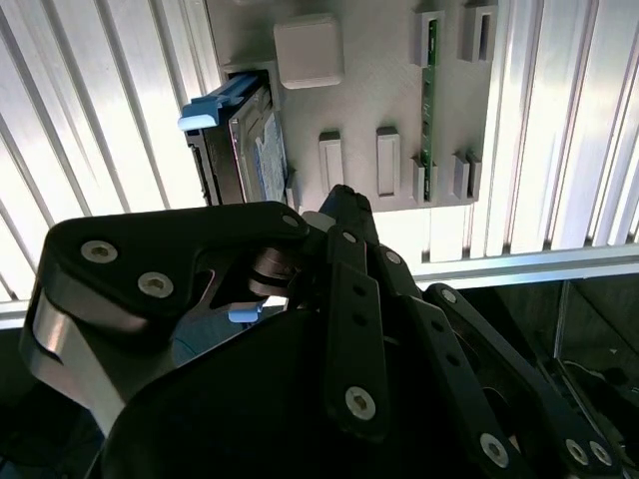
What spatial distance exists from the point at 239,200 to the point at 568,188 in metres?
0.310

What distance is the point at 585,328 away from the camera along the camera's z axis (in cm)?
144.0

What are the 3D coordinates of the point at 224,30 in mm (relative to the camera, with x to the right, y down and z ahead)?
(-70, -153, 289)

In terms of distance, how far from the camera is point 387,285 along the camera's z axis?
0.111 meters

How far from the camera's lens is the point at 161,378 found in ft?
0.215

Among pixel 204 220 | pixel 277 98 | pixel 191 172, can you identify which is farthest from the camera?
pixel 191 172

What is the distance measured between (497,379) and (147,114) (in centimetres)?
32.4

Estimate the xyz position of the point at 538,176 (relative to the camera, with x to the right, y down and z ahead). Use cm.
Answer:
(19.5, -5.4, 34.8)

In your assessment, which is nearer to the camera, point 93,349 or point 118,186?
point 93,349

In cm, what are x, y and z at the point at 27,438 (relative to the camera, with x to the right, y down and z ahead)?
(-107.6, 74.5, 144.5)

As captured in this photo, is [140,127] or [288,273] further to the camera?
[140,127]

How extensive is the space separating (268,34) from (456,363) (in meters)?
0.279

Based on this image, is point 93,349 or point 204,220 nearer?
point 93,349

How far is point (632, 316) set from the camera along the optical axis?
1.448 m

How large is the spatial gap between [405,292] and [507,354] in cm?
3.0

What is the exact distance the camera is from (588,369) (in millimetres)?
1505

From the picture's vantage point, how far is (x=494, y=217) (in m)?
0.369

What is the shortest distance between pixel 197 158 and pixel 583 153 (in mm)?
325

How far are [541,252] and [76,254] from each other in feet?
1.354

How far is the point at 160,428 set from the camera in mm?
57

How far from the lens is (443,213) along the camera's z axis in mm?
368

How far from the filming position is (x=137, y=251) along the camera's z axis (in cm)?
8.1

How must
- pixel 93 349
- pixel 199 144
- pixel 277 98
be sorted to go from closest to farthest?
pixel 93 349, pixel 199 144, pixel 277 98
